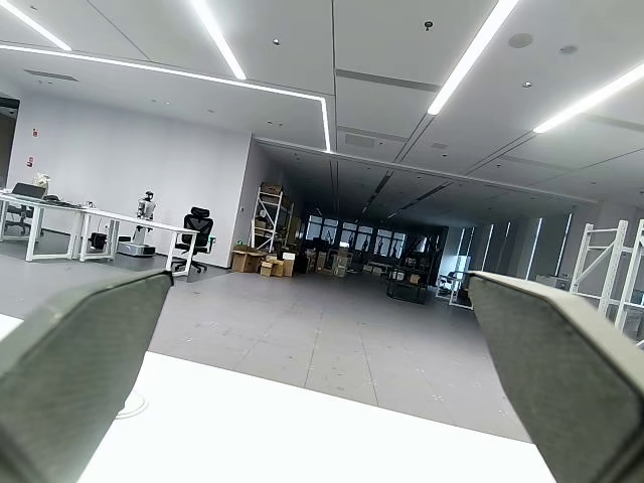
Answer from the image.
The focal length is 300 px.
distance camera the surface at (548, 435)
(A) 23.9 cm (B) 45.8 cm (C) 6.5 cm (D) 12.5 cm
(C) 6.5 cm
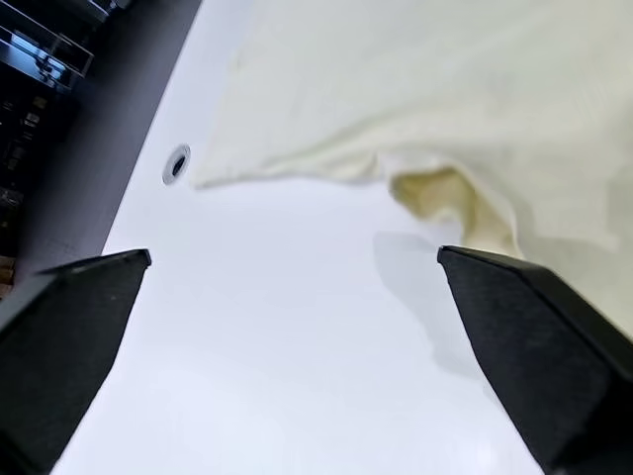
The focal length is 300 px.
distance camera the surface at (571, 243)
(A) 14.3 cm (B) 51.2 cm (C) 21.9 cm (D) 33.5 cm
(A) 14.3 cm
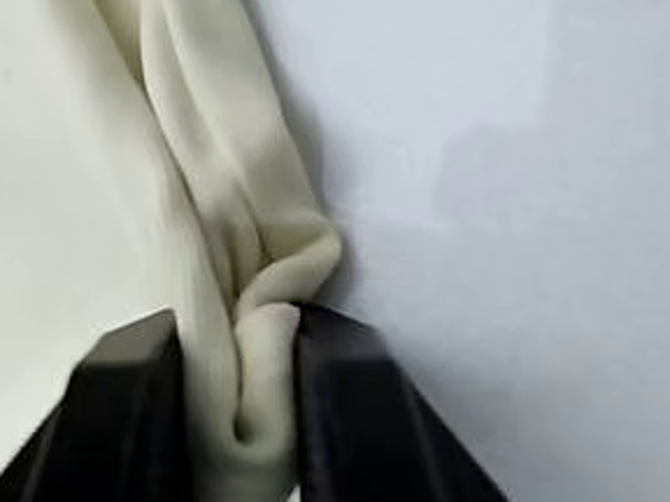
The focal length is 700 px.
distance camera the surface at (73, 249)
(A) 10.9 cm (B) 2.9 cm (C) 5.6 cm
(A) 10.9 cm
